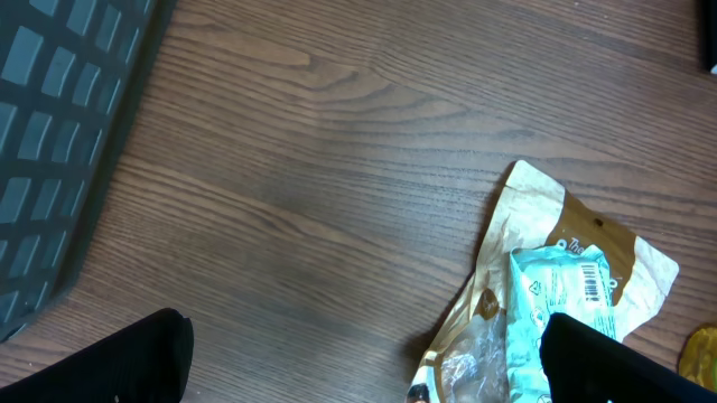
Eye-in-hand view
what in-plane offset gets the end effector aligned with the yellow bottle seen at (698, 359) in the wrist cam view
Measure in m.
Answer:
0.260 m right / 0.157 m down
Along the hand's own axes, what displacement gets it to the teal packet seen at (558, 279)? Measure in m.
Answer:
0.131 m right / 0.077 m down / 0.121 m forward
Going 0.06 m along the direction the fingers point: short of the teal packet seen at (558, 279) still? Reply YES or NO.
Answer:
YES
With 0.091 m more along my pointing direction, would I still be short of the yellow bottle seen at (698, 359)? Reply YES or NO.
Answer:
YES
